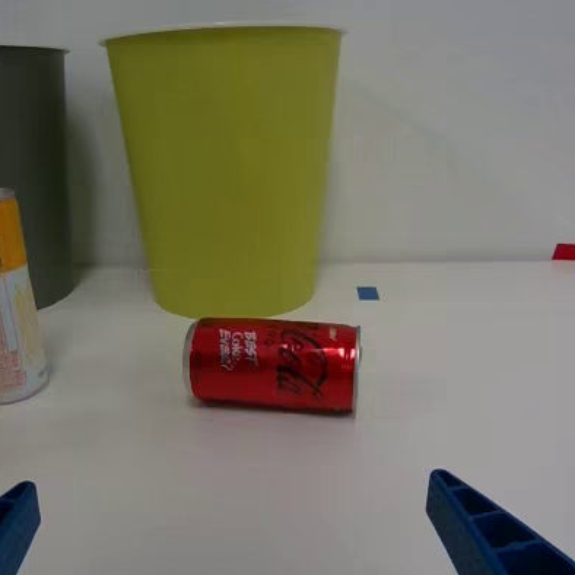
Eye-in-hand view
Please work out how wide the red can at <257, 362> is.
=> The real width of the red can at <257, 362> is roughly 5.2 cm.
